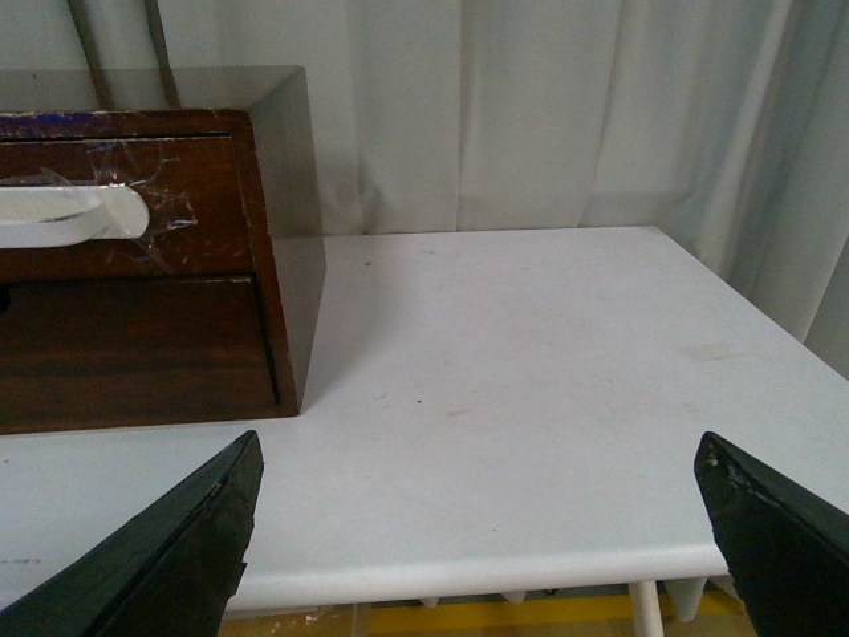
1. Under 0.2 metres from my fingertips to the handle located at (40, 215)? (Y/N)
N
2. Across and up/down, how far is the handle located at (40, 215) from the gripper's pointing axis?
left 0.221 metres and down 0.023 metres
